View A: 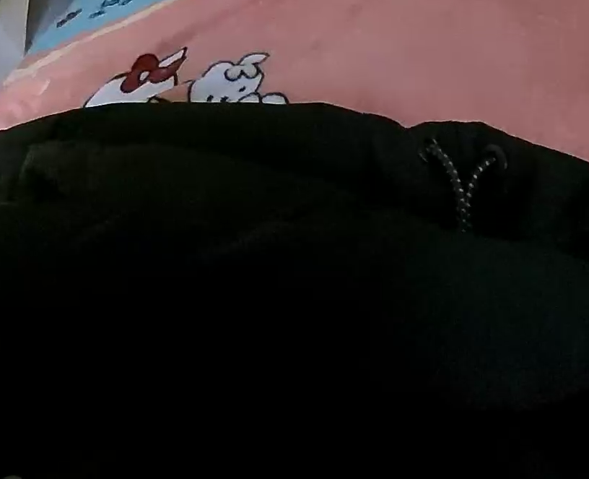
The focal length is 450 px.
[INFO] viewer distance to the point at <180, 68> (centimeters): 38.1
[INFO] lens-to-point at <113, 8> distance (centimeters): 70.1
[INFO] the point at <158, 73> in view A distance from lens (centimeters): 38.9
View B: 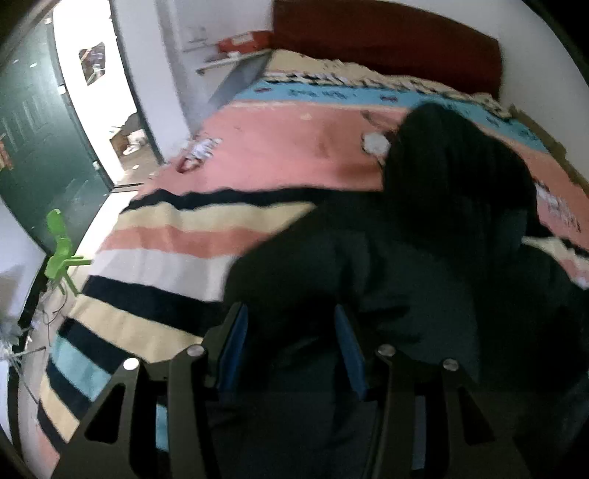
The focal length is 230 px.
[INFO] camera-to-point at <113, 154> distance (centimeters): 134.2
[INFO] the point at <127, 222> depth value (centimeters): 31.2
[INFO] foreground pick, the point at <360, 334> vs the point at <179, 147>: point at <360, 334>
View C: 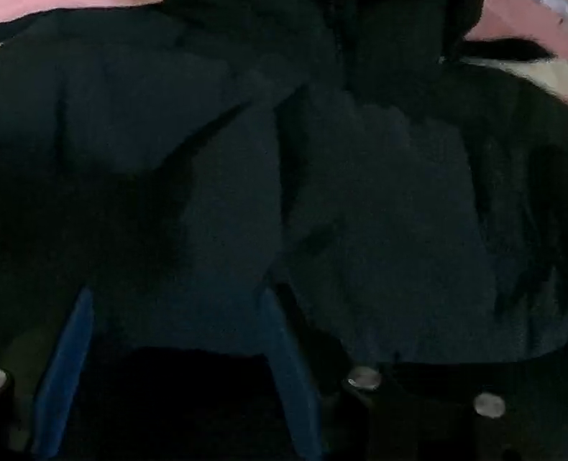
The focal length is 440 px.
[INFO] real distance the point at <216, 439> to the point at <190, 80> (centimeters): 17.5
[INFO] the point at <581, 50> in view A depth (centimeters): 22.5
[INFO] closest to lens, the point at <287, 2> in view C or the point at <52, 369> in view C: point at <52, 369> in view C
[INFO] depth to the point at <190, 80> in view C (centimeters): 22.0
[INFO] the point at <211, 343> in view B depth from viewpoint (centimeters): 8.2
